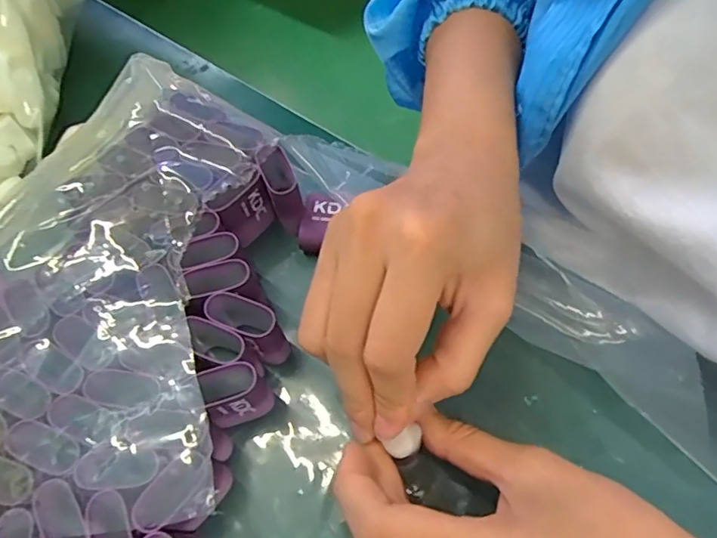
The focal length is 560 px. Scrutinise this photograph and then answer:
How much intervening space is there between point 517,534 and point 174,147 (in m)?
0.242

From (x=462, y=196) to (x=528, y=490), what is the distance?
0.108 metres

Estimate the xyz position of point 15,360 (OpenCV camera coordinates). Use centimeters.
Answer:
(-15.4, 4.1, 25.0)

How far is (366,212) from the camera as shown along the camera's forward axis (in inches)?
7.73

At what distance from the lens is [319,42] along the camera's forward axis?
1305 millimetres

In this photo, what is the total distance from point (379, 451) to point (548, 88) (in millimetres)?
172

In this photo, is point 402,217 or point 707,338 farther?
point 707,338

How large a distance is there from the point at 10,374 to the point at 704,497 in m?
0.312

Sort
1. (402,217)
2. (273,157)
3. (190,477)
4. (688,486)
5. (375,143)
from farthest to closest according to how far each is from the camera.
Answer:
(375,143), (273,157), (688,486), (190,477), (402,217)

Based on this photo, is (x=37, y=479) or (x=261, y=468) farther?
(x=261, y=468)

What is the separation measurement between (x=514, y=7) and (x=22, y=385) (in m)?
0.312

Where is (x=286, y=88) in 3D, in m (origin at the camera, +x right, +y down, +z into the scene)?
(-0.173, -0.435, 1.339)

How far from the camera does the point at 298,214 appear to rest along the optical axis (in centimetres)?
30.7

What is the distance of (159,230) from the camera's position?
0.278 meters

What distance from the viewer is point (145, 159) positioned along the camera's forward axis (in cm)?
29.3

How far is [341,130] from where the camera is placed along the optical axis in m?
1.411

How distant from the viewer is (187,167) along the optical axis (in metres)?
0.292

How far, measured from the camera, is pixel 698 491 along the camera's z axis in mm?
246

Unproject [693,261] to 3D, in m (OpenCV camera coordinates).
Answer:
(0.127, -0.003, 0.211)

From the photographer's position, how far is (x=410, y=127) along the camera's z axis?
132.5 centimetres

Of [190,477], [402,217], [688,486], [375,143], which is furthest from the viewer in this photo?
[375,143]

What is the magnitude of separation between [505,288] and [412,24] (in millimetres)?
191

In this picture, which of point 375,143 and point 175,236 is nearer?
point 175,236
